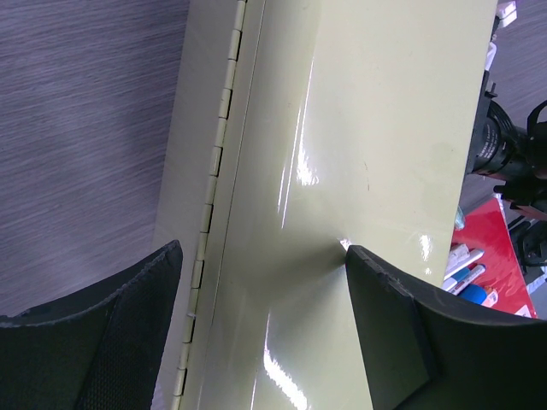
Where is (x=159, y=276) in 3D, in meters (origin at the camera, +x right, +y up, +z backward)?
(-0.040, -0.024, -0.117)

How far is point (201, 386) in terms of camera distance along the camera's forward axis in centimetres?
14.1

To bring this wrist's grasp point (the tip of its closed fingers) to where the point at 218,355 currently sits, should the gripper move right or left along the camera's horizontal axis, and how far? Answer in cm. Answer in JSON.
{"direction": "left", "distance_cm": 2.0}

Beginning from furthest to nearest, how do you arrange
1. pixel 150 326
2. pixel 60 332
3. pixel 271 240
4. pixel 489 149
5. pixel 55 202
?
pixel 489 149, pixel 55 202, pixel 271 240, pixel 150 326, pixel 60 332

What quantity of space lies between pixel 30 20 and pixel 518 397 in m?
0.34

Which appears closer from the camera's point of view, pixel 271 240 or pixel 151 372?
pixel 151 372

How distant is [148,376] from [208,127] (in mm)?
104

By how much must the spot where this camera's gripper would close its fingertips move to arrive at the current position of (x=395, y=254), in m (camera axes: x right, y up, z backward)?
(0.065, -0.006, -0.021)

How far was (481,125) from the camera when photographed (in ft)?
0.93

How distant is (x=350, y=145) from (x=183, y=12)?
0.23 metres

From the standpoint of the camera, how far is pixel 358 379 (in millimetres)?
166

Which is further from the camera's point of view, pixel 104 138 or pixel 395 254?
pixel 104 138

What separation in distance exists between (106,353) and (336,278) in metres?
0.10

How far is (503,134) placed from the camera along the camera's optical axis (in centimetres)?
31.0

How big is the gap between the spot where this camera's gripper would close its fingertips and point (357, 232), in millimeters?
42

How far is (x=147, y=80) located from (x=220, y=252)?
212mm

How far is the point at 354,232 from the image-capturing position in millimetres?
153

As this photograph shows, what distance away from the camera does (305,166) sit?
0.441ft

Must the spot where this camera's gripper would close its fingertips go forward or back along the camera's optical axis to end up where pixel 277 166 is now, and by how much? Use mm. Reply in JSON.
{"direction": "back", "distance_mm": 19}

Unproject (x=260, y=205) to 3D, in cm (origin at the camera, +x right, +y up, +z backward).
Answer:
(-0.5, 0.1, -13.1)

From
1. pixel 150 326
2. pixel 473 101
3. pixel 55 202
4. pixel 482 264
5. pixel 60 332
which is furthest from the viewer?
pixel 482 264

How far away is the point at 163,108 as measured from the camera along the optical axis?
292 mm

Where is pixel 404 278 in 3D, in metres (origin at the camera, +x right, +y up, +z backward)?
(0.040, -0.022, -0.102)

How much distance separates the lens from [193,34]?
10.22 inches

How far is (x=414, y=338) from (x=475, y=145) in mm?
261

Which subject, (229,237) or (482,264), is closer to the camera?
(229,237)

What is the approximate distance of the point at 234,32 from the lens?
139mm
